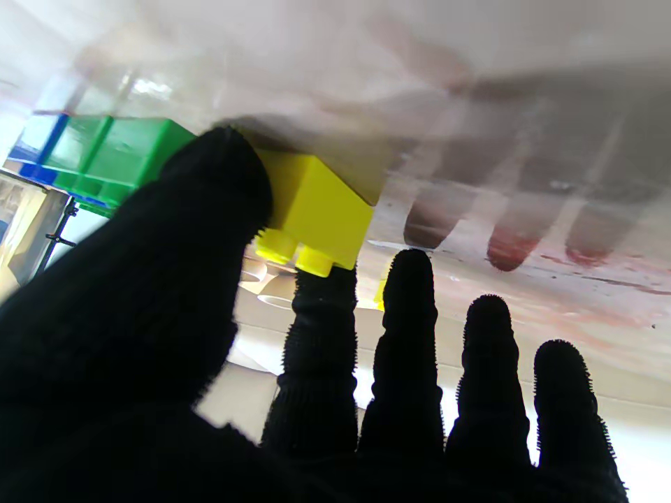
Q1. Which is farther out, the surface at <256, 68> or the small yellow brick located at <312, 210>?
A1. The small yellow brick located at <312, 210>.

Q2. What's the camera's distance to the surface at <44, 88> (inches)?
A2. 5 in.

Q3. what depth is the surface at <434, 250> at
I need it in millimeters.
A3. 144 mm.

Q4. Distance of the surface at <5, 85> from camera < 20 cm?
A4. Yes.

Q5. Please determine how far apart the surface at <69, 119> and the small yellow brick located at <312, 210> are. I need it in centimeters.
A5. 10 cm.

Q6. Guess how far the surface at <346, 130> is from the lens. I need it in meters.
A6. 0.07 m.

